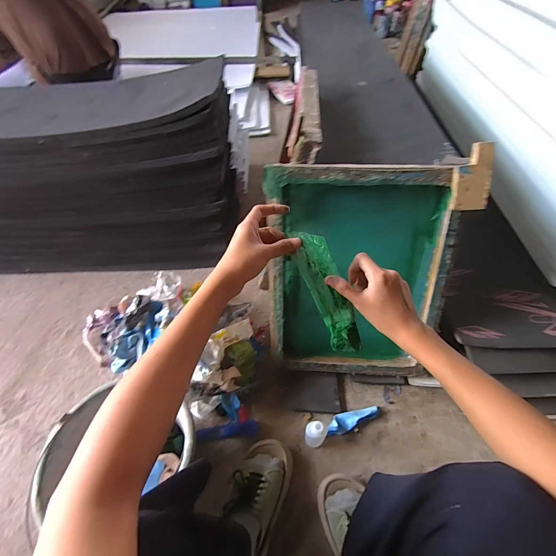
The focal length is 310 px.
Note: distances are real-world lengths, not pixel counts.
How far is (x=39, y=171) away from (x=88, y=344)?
42.9 centimetres

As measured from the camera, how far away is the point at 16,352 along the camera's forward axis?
79.9 centimetres

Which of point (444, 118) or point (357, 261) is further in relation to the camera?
point (444, 118)

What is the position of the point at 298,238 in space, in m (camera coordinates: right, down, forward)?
(0.026, -0.050, 0.392)

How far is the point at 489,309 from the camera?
71.4 centimetres

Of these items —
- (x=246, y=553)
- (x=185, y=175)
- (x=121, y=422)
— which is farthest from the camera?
(x=185, y=175)

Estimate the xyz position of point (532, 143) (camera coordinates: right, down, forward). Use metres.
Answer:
(0.668, -0.354, 0.815)

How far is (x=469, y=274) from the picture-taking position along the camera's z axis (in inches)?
28.67

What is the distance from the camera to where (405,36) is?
167.1 centimetres

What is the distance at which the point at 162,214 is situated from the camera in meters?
0.848

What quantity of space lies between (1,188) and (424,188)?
0.961m

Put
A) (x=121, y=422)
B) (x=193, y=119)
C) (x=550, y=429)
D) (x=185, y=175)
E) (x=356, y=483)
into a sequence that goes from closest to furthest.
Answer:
(x=121, y=422) < (x=550, y=429) < (x=356, y=483) < (x=193, y=119) < (x=185, y=175)

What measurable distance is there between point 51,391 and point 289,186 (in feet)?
2.393

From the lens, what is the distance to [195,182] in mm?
739

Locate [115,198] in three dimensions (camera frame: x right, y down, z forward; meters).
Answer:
(-0.418, -0.206, 0.801)

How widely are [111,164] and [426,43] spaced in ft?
5.081

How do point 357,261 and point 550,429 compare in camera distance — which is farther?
point 357,261

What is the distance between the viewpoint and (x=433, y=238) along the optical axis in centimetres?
60.9

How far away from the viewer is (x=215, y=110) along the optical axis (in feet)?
2.157

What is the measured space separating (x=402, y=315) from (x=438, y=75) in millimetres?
1420

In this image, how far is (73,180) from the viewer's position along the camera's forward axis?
74.6 cm

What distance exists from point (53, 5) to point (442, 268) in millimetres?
1649

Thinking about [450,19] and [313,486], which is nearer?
[313,486]
